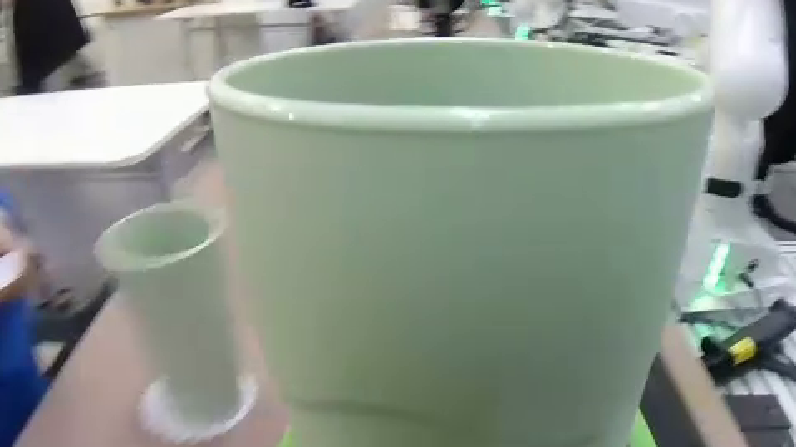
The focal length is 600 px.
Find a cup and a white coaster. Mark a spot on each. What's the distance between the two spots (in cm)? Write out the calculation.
Cup: at (462, 211), depth: about 5.9 cm
White coaster: at (160, 419), depth: about 41.1 cm
Difference across the image: about 29.0 cm
Depth difference = 41.1 - 5.9 = 35.2 cm
Straight-line distance = sqrt(difference across the image^2 + depth difference^2) = sqrt(29.0^2 + 35.2^2) = 45.6 cm
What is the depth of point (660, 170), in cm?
6.5
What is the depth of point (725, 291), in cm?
87.0
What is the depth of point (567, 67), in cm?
11.1
